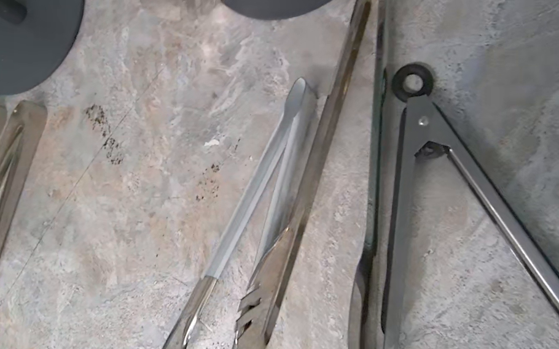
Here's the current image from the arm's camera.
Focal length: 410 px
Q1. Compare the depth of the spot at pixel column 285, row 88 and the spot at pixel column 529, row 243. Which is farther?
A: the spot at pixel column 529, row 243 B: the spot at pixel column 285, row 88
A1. B

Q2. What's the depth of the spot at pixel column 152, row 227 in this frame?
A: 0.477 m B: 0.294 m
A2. B

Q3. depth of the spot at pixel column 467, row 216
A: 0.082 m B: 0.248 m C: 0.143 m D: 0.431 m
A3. B

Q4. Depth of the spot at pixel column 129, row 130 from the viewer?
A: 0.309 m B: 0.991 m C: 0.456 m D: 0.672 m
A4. A

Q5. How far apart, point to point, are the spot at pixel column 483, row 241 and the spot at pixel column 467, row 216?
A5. 0.015 m

